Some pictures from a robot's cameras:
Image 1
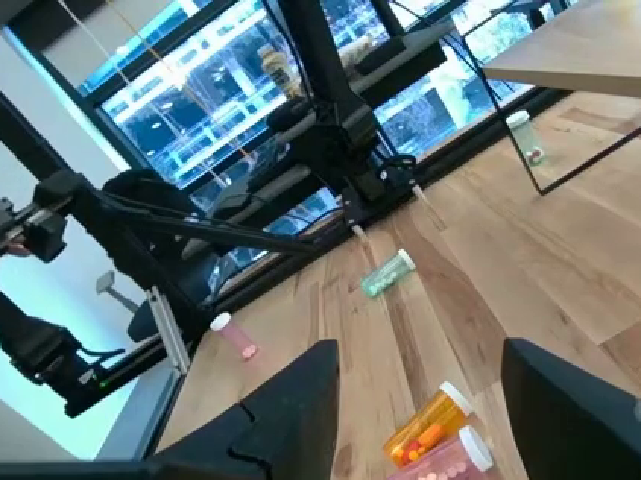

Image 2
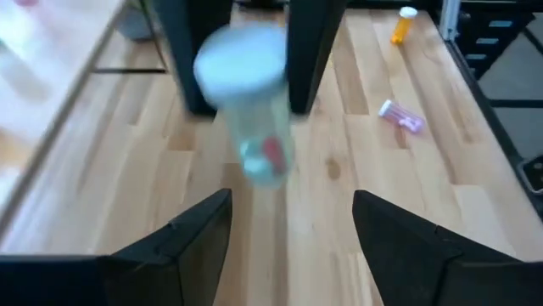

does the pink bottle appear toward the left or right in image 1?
Right.
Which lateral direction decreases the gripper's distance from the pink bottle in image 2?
Right.
